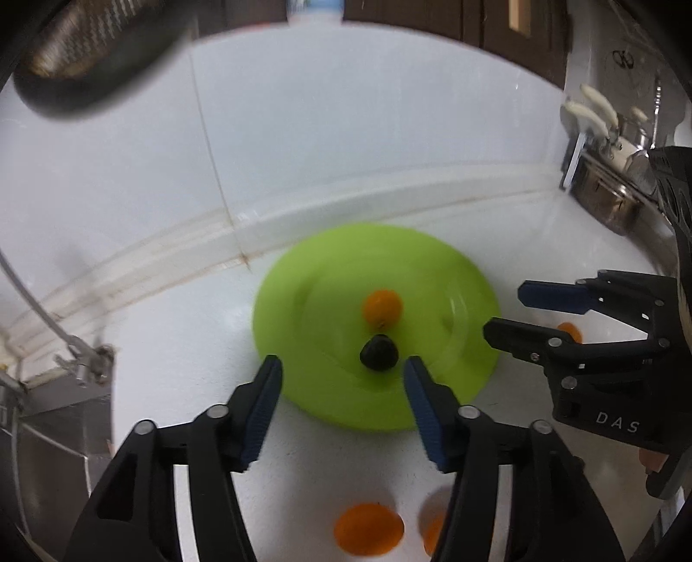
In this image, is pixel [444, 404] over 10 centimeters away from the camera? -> no
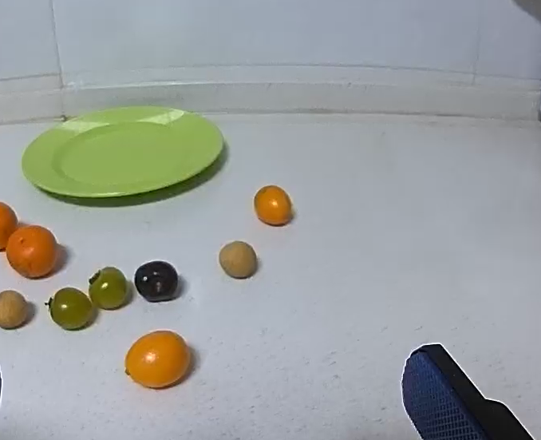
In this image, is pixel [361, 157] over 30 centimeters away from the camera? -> yes
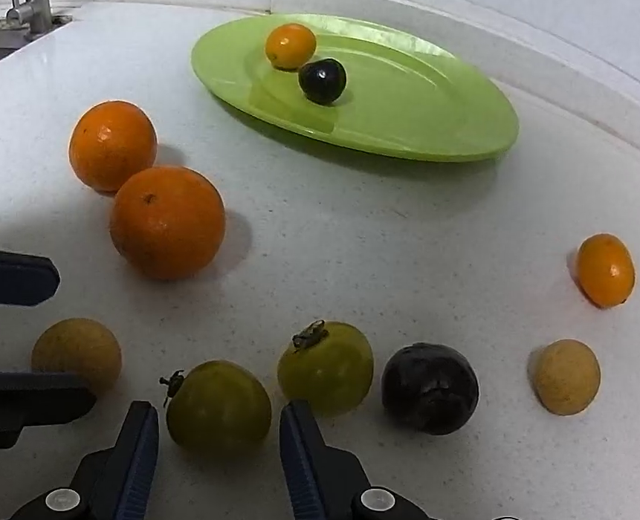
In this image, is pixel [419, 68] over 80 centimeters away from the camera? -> no
